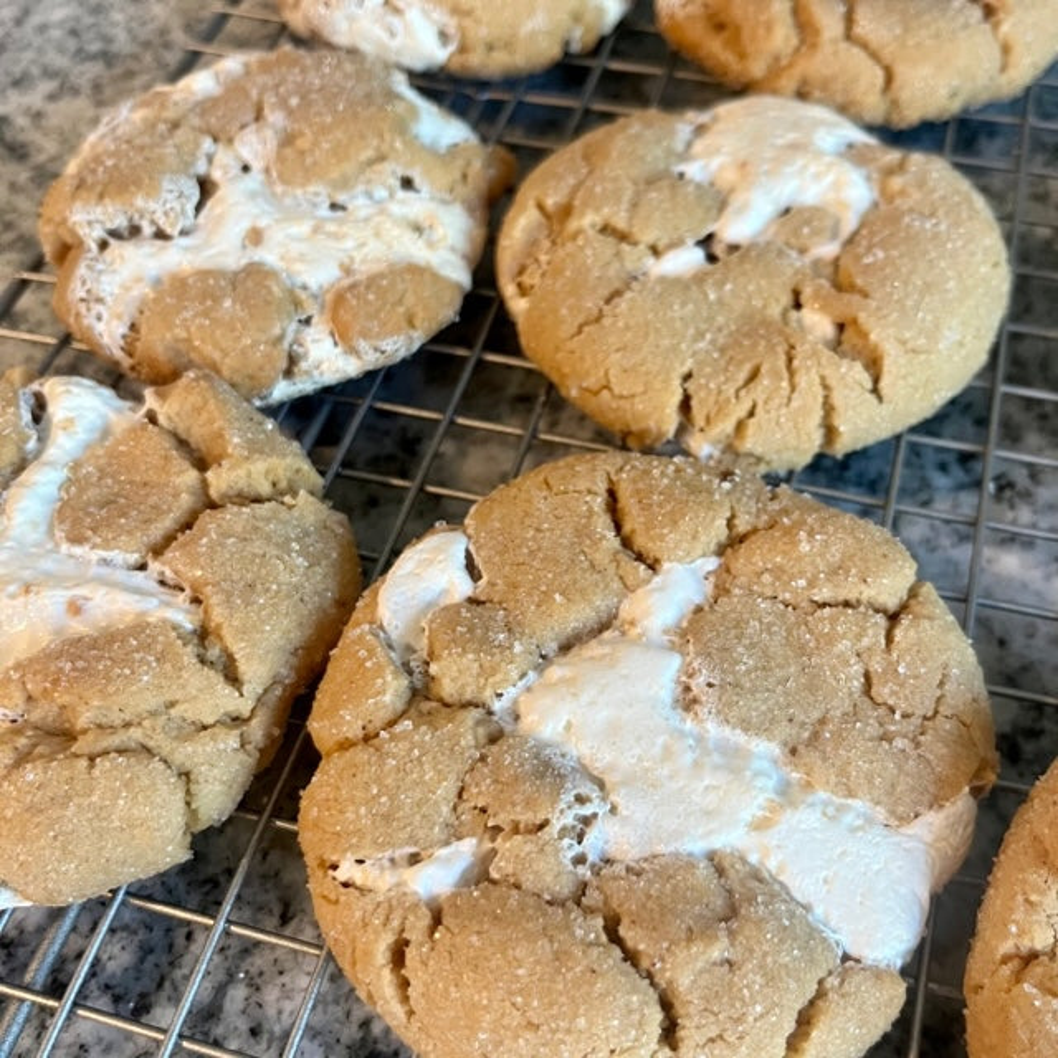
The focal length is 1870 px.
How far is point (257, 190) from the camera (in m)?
0.327
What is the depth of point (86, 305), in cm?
32.1
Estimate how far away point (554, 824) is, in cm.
25.0
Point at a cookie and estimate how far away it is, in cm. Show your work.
Position in the image: (751, 280)
Endpoints: (498, 265), (1004, 300)
Size in pixels = √((1004 − 498)² + (300 − 265)²) = 507 px
True size ≈ 8.3 cm
Depth = focal length × true size ÷ size in pixels = 1870 × 8.3 ÷ 507 = 30.6 cm
